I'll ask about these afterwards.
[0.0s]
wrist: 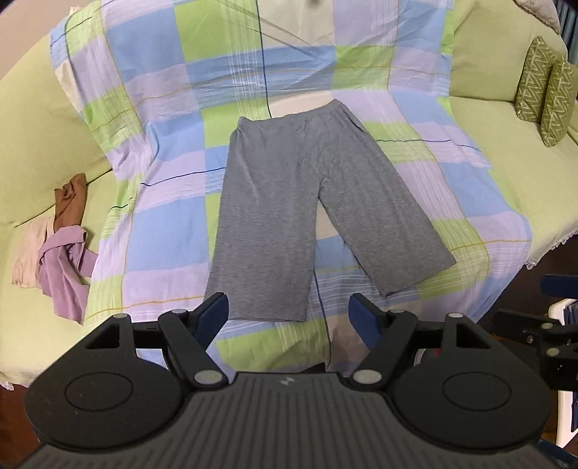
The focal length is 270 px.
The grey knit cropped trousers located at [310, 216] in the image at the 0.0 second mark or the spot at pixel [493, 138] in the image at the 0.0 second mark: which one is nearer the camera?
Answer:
the grey knit cropped trousers located at [310, 216] in the image at the 0.0 second mark
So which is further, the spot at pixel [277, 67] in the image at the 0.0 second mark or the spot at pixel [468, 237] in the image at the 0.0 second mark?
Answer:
the spot at pixel [277, 67] in the image at the 0.0 second mark
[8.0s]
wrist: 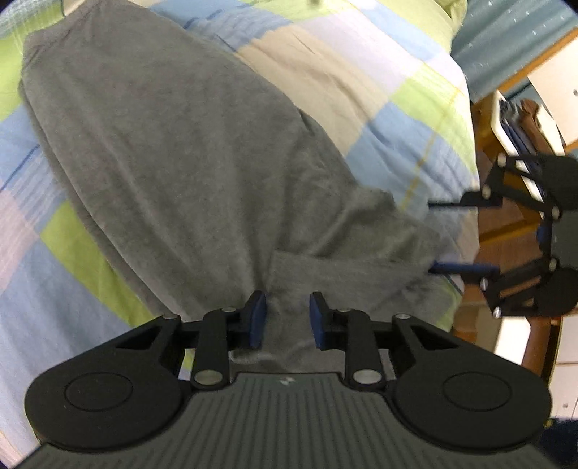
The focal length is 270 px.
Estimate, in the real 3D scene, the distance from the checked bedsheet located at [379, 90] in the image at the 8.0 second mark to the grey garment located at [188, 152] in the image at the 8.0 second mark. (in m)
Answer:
0.233 m
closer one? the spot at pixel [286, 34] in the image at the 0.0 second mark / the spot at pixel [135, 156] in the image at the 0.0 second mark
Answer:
the spot at pixel [286, 34] in the image at the 0.0 second mark
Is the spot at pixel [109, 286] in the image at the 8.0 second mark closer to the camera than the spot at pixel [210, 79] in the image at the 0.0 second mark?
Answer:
yes
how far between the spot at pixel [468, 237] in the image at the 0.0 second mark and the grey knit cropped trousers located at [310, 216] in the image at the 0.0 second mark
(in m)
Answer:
0.308 m
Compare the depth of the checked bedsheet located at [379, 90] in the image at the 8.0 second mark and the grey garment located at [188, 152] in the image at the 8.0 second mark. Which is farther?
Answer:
the checked bedsheet
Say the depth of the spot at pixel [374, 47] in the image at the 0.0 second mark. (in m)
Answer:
0.523 m
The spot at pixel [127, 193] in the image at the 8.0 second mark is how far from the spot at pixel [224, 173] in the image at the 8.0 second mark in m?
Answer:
0.072 m
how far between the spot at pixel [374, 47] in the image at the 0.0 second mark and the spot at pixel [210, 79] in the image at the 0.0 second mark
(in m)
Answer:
0.409 m
